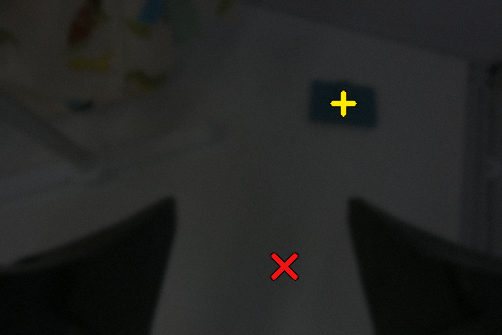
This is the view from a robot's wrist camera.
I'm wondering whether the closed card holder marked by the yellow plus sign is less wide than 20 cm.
Yes.
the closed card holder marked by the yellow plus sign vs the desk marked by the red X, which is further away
closed card holder
